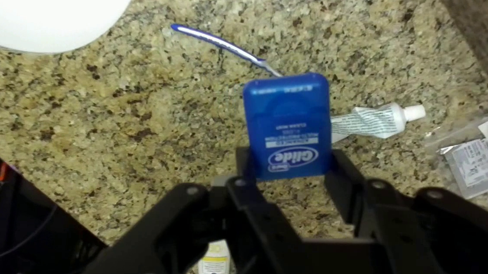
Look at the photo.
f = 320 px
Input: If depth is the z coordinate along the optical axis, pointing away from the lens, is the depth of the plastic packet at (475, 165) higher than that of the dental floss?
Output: yes
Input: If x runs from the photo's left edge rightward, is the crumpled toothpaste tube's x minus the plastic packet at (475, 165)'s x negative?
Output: yes
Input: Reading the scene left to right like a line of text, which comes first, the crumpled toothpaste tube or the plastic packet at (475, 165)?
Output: the crumpled toothpaste tube
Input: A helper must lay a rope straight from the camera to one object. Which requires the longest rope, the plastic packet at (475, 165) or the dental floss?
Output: the plastic packet
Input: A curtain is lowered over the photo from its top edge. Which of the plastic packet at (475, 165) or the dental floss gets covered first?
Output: the dental floss
